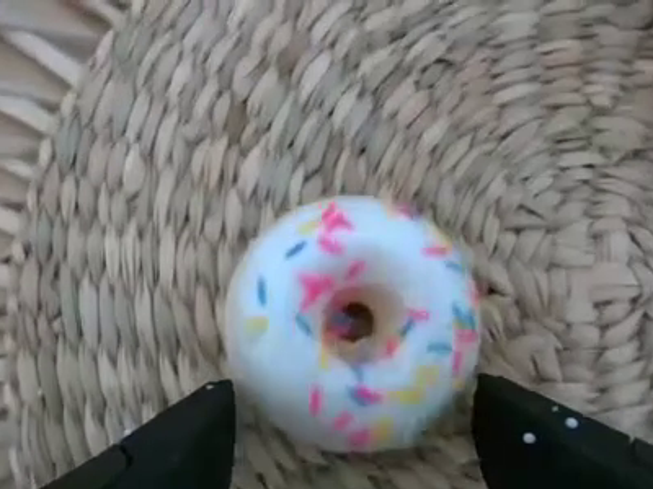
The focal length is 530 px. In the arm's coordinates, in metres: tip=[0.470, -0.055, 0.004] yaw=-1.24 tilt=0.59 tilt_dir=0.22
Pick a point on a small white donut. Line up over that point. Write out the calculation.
Small white donut: pixel (351, 343)
Going straight down, the gripper lands at: (348, 391)
Gap right in the picture ≈ -0.002 m
Gap up in the picture ≈ 0.008 m
Picture right, in the arm's axes = (cos(yaw), sin(yaw)) = (cos(-1.24), sin(-1.24)) = (0.325, -0.946)
Picture up, in the arm's axes = (-sin(yaw), cos(yaw)) = (0.946, 0.325)
Move = gap right * picture right + gap up * picture up = -0.002 * (0.325, -0.946) + 0.008 * (0.946, 0.325) = (0.007, 0.004) m
New position = tip + move = (0.470, -0.055) + (0.007, 0.004) = (0.477, -0.051) m
Length of the move = sqrt(0.007^2 + 0.004^2) = 0.008 m
Lined up already (within 0.02 m)? 0.008 < 0.02, so yes
